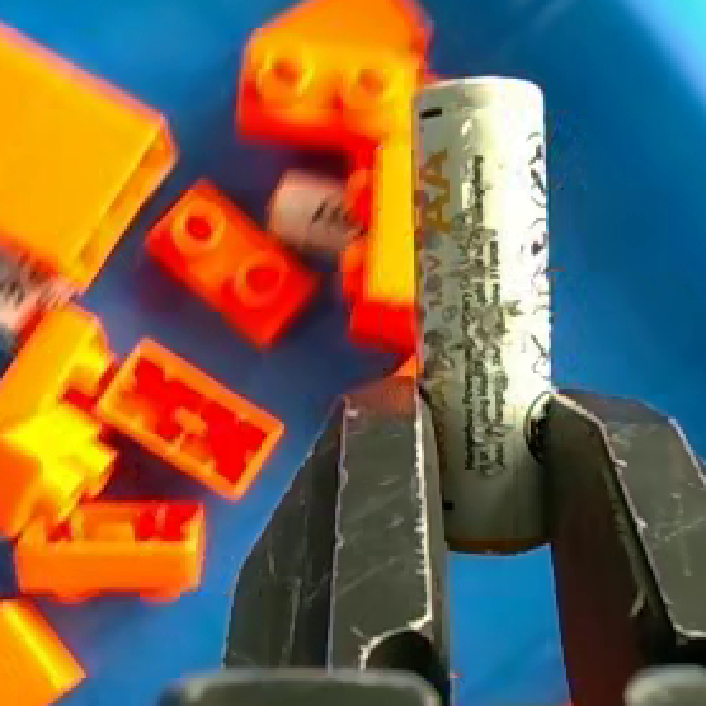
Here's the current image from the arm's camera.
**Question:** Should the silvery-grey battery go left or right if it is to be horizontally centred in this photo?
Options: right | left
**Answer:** left

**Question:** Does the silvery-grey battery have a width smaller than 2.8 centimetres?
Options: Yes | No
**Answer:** Yes

